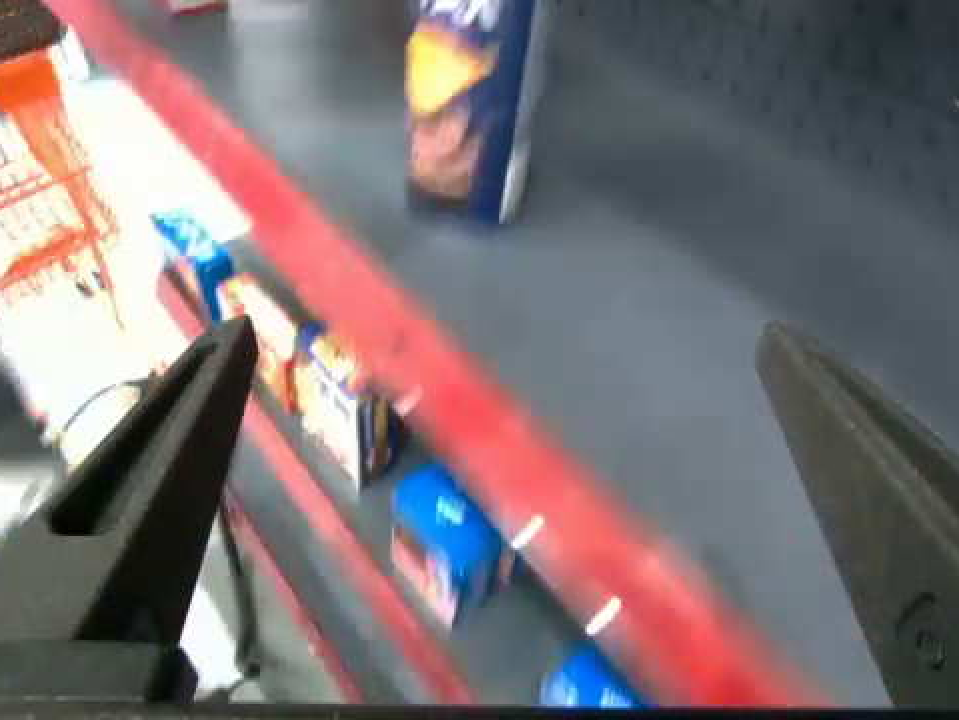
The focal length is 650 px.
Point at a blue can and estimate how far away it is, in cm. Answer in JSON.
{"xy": [478, 41], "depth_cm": 27.5}
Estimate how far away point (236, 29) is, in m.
0.442
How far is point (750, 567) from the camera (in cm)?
23.2
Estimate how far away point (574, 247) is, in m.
0.329
